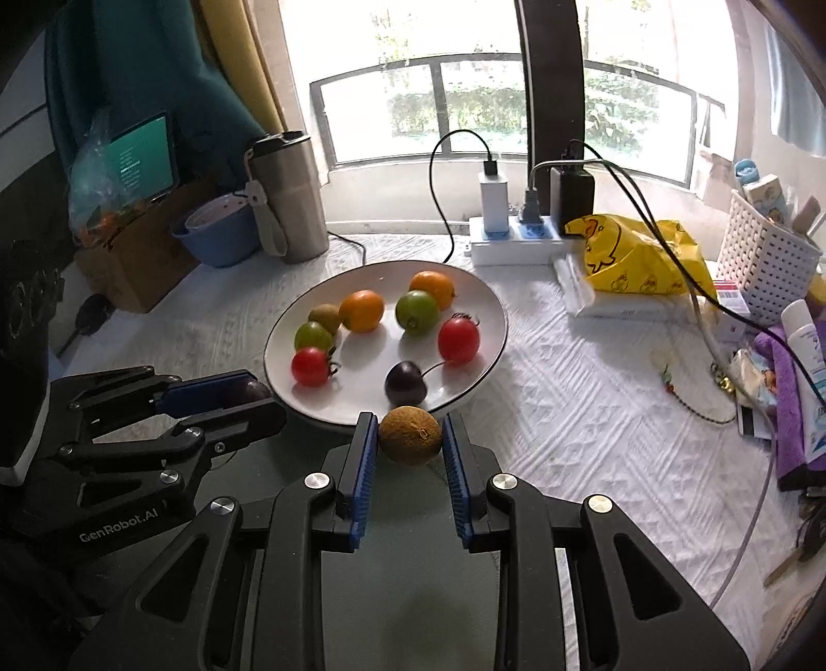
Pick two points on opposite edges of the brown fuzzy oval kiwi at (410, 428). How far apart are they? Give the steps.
Physical size ≈ 2.3 cm
Opposite edges: (410, 406), (410, 465)
Apparent size = 465 - 406 = 59 px
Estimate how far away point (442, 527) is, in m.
0.143
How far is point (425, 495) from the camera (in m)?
0.159
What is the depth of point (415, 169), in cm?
164.0
